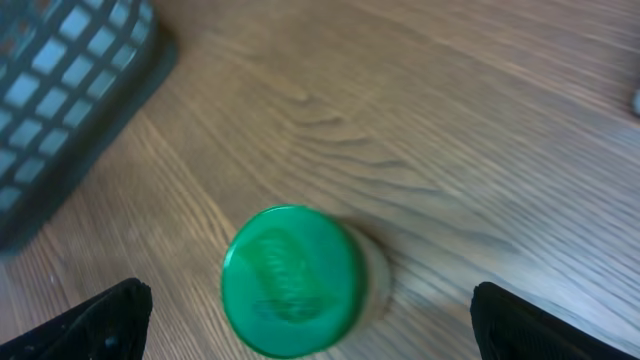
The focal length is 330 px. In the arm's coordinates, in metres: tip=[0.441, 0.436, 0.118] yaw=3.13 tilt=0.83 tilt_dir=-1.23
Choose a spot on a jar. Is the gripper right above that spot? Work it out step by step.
Jar: at (305, 286)
Going straight down, the gripper lands at: (350, 296)
Error right in the image: about -0.019 m
Error up in the image: about 0.004 m
Image right, in the arm's axes = (cos(yaw), sin(yaw)) = (cos(3.13), sin(3.13)) = (-1.000, 0.012)
Image up, in the arm's axes = (-sin(yaw), cos(yaw)) = (-0.012, -1.000)
Move = error right * image right + error up * image up = -0.019 * (-1.000, 0.012) + 0.004 * (-0.012, -1.000) = (0.019, -0.004) m
Target = tip + move = (0.441, 0.436) + (0.019, -0.004) = (0.460, 0.432) m
Distance to move = sqrt(0.019^2 + (-0.004)^2) = 0.019 m
Lined up (within 0.02 m)? 0.019 < 0.02, so yes
